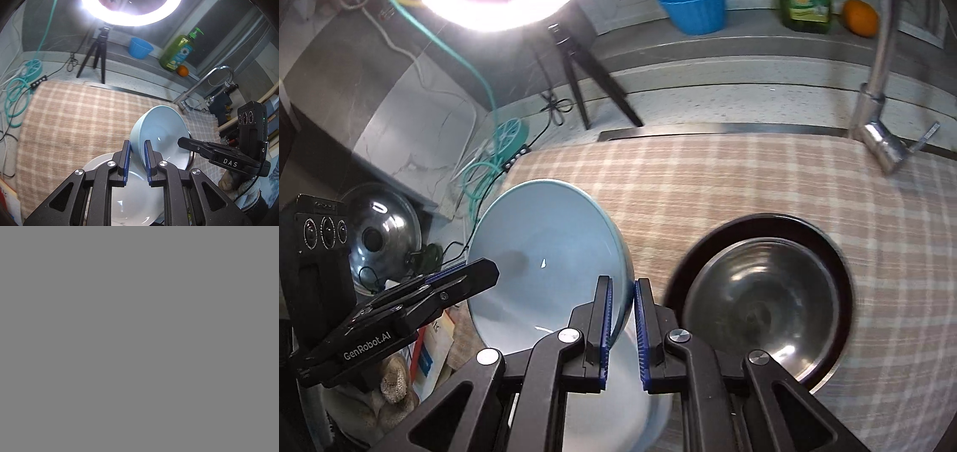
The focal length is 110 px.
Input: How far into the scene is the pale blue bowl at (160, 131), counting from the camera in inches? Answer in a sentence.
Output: Relative to the camera, the pale blue bowl at (160, 131) sits at a depth of 6.9 inches.
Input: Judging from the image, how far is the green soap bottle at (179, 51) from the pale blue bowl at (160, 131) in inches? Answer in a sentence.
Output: Taking depth into account, the green soap bottle at (179, 51) and the pale blue bowl at (160, 131) are 16.3 inches apart.
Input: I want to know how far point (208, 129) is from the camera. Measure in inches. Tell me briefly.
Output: Looking through the camera, point (208, 129) is about 20.6 inches away.
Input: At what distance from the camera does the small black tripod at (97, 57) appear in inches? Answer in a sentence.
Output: In this image, the depth of the small black tripod at (97, 57) is roughly 13.3 inches.
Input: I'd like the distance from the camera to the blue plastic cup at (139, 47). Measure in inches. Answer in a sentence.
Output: The blue plastic cup at (139, 47) sits 14.6 inches from the camera.
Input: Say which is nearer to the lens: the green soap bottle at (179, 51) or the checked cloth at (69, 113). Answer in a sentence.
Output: Between the green soap bottle at (179, 51) and the checked cloth at (69, 113), the one more in the foreground is the checked cloth.
